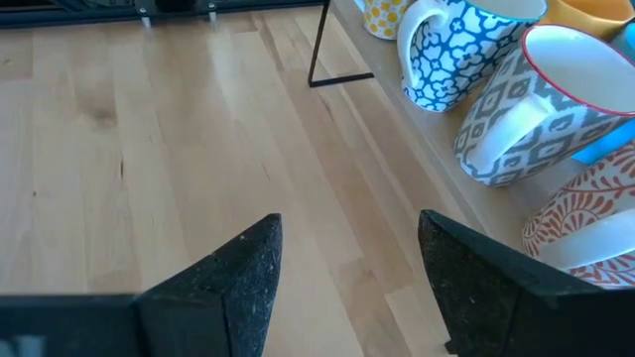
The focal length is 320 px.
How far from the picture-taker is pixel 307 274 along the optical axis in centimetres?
35.8

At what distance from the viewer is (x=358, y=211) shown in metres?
0.41

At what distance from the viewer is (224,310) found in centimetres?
5.7

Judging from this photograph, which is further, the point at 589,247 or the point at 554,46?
the point at 554,46

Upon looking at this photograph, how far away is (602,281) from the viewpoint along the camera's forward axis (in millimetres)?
195

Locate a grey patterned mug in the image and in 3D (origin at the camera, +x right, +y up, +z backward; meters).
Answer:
[546,109], at (0.139, 0.042, -0.193)

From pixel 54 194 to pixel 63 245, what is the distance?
6.5 centimetres

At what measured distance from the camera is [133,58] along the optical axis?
1.575 ft

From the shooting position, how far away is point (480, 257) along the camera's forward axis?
0.07 m

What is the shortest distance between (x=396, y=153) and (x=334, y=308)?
0.782 ft

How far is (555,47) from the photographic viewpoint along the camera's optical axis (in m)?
0.22

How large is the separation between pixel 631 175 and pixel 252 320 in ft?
0.70

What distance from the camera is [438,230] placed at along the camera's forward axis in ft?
0.30

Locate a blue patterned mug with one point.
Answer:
[456,50]

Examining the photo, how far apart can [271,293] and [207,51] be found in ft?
1.68

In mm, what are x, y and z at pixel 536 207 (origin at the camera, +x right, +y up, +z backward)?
(185, -24, -269)

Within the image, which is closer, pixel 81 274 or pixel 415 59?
pixel 415 59

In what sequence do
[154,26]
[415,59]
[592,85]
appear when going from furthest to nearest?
[154,26] > [415,59] > [592,85]

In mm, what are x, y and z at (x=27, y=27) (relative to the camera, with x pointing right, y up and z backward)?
(-429, 226, -473)
